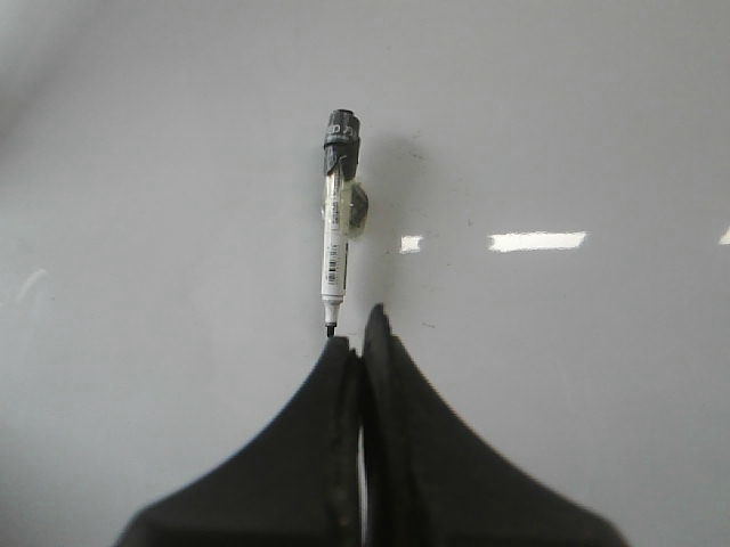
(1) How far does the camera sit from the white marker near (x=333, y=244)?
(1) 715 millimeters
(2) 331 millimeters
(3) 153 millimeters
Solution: 2
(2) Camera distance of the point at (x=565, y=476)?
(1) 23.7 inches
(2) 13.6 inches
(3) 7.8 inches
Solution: 2
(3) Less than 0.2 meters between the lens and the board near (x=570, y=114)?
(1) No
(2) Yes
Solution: 1
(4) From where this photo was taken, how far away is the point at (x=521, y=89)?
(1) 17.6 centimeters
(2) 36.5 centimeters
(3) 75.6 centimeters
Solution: 2
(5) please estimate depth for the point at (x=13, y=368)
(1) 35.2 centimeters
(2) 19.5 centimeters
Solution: 1
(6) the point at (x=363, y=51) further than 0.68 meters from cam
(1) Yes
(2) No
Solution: 2
